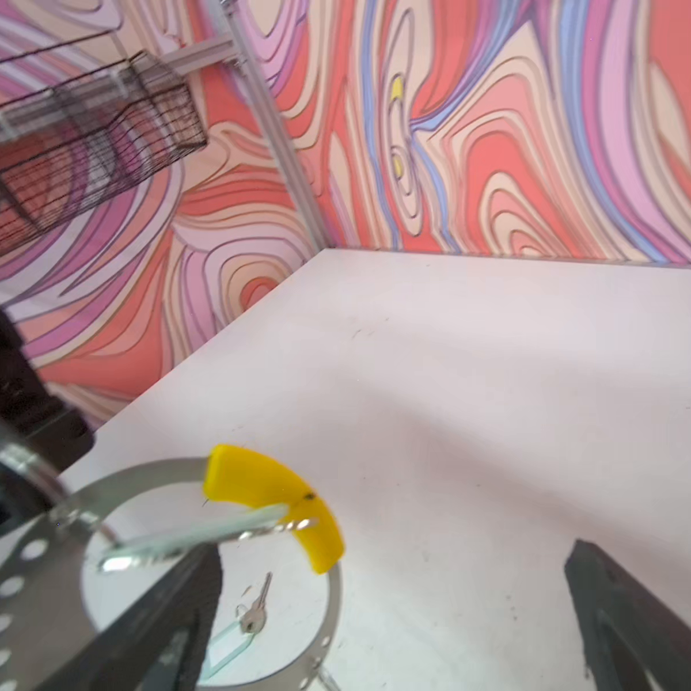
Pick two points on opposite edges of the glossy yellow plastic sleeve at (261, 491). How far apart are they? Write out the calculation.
True span ≈ 5.8 cm
Edge pixels: (209, 456), (344, 549)
Apparent span = √((344 - 209)² + (549 - 456)²) = 164 px
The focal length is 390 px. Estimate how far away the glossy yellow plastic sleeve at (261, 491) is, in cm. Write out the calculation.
Distance from the camera = focal length × true span / apparent span = 390 × 5.8 / 164 = 13.8 cm
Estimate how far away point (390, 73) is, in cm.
56.4
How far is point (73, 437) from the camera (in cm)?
16.7
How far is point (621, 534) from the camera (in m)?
0.255
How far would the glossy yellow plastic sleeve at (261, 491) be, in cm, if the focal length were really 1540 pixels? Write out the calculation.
Distance from the camera = focal length × true span / apparent span = 1540 × 5.8 / 164 = 54.5 cm
